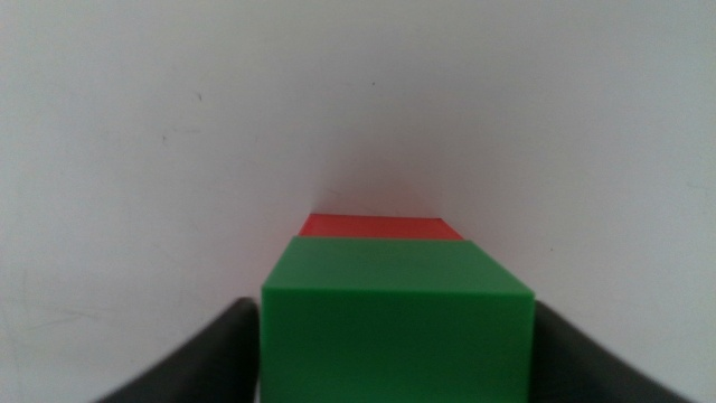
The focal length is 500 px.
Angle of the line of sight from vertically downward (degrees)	5
